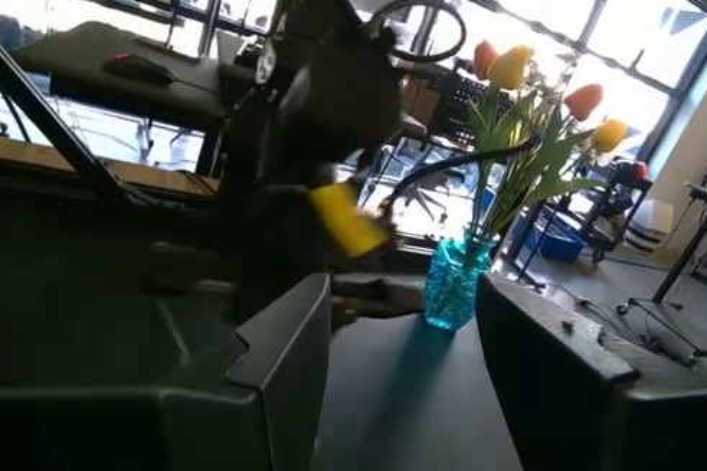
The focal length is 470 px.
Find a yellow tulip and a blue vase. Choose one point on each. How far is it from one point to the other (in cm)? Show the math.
Yellow tulip: pixel (509, 66), depth ≈ 45.3 cm
Blue vase: pixel (461, 261), depth ≈ 55.0 cm
Offset in the image plane ≈ 20.1 cm
Depth offset = 55.0 - 45.3 = 9.7 cm
Total distance = √(offset in the image plane² + depth offset²) = √(20.1² + 9.7²) = 22.3 cm
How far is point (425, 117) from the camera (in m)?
2.41
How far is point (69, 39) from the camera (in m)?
1.02
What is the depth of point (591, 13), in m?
3.94
